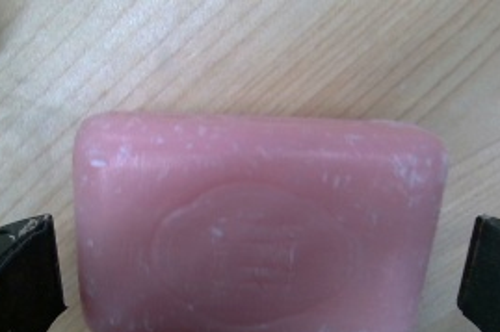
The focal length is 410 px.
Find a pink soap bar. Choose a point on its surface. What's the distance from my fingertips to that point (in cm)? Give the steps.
Where the fingertips would meet: at (253, 229), depth: about 11.2 cm
Pink soap bar: at (257, 219), depth: about 6.4 cm
Forward = object depth - fingertip depth = 6.4 - 11.2 = -4.8 cm
Right of the fingertips: about -0.4 cm
Down from the fingertips: about -0.2 cm
Straight-line distance = sqrt(forward^2 + right^2 + down^2) = sqrt((-4.8)^2 + (-0.4)^2 + (-0.2)^2) = 4.8 cm
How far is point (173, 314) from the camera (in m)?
0.08
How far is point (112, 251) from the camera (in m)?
0.07
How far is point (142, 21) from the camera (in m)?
0.10
